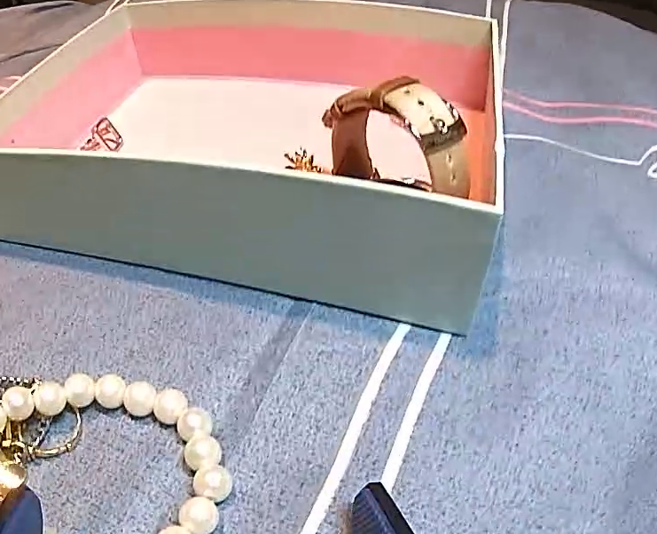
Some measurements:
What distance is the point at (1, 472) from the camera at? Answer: 4.8 in
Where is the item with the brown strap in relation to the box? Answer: The item with the brown strap is inside the box, toward its right end.
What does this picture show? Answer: It shows an open box holding a few accessories on blue fabric, with a string of pearl-like beads and other jewelry lying in front of it.
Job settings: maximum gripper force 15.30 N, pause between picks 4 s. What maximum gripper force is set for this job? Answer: 15.30 N
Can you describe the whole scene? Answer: A shallow open box with a pale greenish-grey outside and pink inner walls sits on blue fabric with white and pink lines. Inside it are a looped brown strap, a spiky gold-coloured piece and a small metallic item. White pearl-like beads and gold-coloured jewelry lie at the lower left, and dark blue gripper tips show at the bottom edge.
